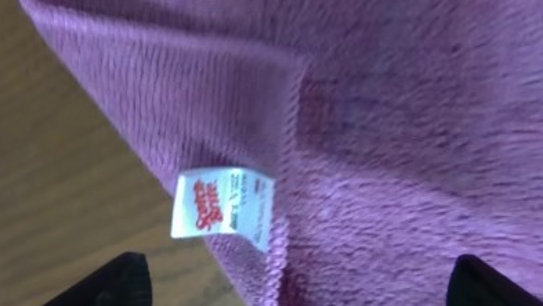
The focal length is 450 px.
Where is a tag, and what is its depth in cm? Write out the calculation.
Location: (223, 194)
Edge pixels: (174, 197), (271, 212)
Size in the image = √((271 - 174)² + (212 - 197)²) = 98 px
Physical size ≈ 2.9 cm
Depth = focal length × physical size / size in the image = 450 × 2.9 / 98 = 13.3 cm
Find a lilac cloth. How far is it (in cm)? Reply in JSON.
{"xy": [431, 40], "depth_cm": 12.6}
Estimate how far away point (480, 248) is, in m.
0.13
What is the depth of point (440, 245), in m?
0.14
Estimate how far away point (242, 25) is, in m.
0.14
